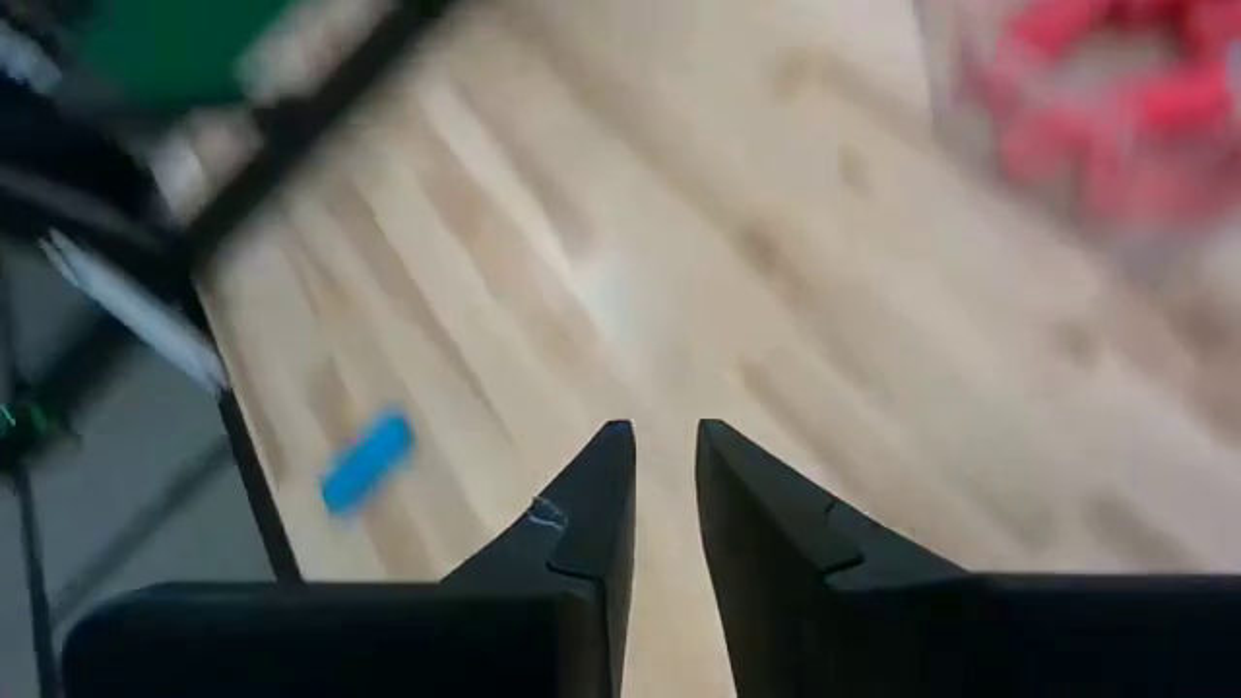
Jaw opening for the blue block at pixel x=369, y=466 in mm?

Roughly 34 mm.

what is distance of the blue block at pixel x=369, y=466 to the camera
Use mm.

Looks like 426 mm.

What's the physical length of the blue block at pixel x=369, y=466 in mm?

around 81 mm

